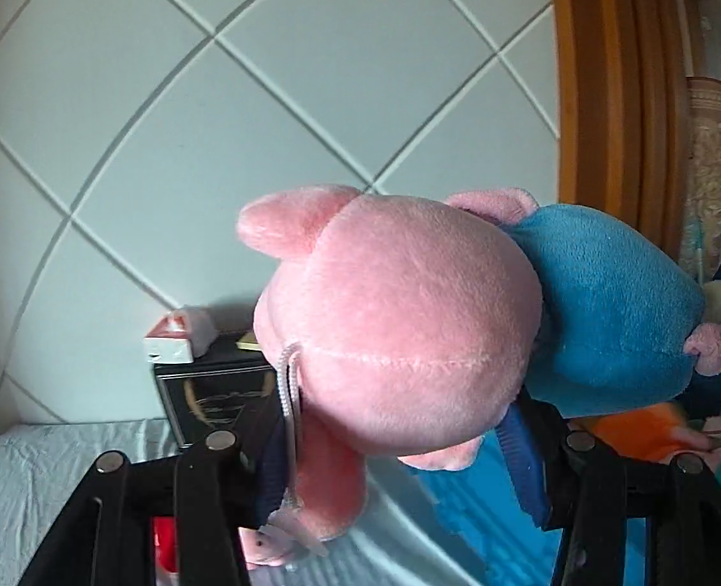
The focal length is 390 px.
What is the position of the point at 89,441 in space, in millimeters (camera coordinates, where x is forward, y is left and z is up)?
(615, 557, -310)

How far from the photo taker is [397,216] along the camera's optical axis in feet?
0.322

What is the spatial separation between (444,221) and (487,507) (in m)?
0.315

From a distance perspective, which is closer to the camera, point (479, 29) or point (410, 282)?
point (410, 282)

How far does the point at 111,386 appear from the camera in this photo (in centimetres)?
67.8

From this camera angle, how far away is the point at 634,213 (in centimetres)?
75.3

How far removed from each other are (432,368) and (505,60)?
0.864m

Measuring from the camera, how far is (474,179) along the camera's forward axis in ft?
2.535

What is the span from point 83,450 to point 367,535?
568mm

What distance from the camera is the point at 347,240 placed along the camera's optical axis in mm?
95

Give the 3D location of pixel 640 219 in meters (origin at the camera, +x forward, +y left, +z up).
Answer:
(0.790, -0.706, 0.174)

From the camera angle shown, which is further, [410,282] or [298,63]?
[298,63]

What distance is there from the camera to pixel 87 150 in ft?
1.775

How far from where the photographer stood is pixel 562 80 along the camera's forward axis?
2.219 feet

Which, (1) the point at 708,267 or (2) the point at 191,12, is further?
(1) the point at 708,267

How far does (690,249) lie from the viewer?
88.3cm

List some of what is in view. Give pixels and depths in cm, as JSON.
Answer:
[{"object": "pink pig", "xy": [399, 330], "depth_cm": 8.5}]

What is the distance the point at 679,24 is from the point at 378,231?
128.2cm
